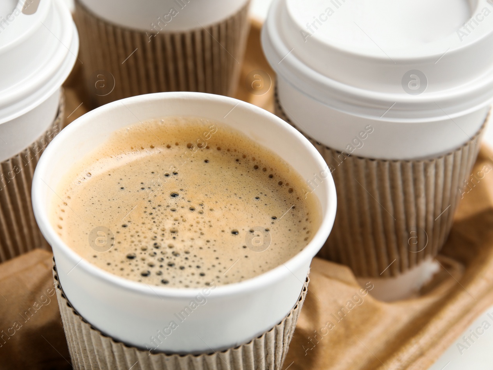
**will need to grip the paper coffee cup at (157, 302), how wide is it
a. 174 millimetres
b. 83 millimetres**
b.

**What is the maximum extent of the coffee with crema at (184, 205)?
a. 82 millimetres
b. 38 millimetres**
a.

**Give me the width of the cardboard cup sleeve at (392, 206), please.
a. 52 millimetres
b. 83 millimetres**
b.

**Is the white cup rim at (179, 291) nearer the camera than the cardboard cup sleeve at (392, 206), or is it the reverse?
a. the cardboard cup sleeve
b. the white cup rim**
b.

**Check the length of the white cup rim at (179, 291).
a. 50 millimetres
b. 85 millimetres**
b.

